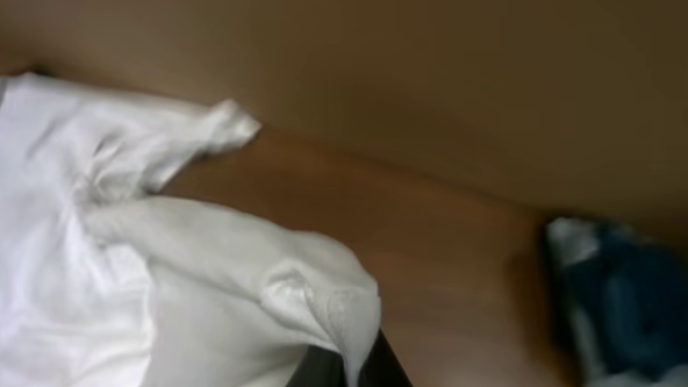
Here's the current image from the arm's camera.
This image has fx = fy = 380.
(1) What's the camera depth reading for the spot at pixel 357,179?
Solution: 0.555 m.
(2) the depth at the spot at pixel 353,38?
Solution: 0.373 m.
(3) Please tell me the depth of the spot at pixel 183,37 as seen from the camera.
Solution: 0.395 m.
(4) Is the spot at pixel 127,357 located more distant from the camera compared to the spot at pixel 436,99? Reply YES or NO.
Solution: NO.
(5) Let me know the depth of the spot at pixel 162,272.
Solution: 0.407 m.
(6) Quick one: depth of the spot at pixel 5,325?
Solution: 0.343 m.
